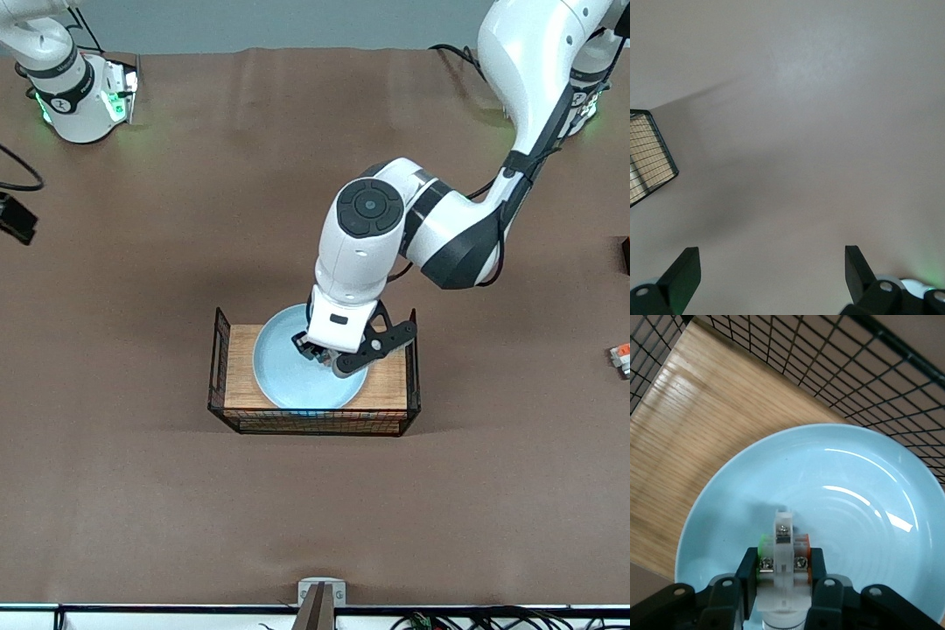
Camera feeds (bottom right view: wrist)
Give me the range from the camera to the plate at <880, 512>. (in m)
Roughly 0.18 m.
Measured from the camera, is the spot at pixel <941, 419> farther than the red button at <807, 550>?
Yep
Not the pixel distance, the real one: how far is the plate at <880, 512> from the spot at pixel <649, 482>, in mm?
Somewhere around 153 mm.
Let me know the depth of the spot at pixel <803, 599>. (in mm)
Approximately 136 mm.
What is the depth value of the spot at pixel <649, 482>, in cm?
Looks like 17 cm.
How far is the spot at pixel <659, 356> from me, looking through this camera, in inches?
Somewhere near 12 in.
